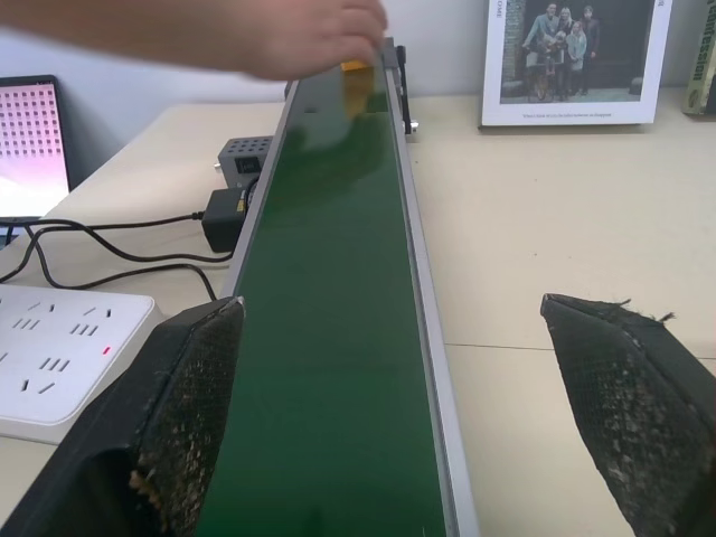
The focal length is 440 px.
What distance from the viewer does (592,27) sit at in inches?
17.08

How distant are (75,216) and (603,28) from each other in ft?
1.815

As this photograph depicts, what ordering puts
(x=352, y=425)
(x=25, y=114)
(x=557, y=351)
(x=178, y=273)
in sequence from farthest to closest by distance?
(x=25, y=114), (x=178, y=273), (x=352, y=425), (x=557, y=351)

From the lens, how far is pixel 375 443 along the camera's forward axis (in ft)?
0.496

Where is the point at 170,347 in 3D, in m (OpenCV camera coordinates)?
(-0.030, 0.013, 0.072)

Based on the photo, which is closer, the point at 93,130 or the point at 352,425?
the point at 352,425

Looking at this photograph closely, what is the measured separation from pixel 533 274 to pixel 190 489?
28.0 centimetres

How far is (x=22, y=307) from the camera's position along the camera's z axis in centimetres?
29.8

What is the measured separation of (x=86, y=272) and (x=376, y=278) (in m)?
0.272

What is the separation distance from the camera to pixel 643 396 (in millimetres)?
68

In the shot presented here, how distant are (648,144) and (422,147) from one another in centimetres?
22.2

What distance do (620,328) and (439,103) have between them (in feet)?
1.730

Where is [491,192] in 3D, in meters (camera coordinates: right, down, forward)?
(0.120, -0.068, 0.392)

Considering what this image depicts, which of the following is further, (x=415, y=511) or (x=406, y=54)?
(x=406, y=54)

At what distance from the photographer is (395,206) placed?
260 mm

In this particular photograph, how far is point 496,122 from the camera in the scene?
46.9 cm

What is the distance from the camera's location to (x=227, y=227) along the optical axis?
342 millimetres

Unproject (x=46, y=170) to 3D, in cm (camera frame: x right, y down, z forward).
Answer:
(-51.5, -16.5, 72.9)

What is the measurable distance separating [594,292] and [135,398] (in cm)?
29.1

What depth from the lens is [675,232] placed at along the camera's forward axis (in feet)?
1.059

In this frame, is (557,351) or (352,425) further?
(352,425)

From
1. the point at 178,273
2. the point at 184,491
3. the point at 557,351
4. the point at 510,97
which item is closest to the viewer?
the point at 184,491

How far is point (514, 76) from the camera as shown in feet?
1.500
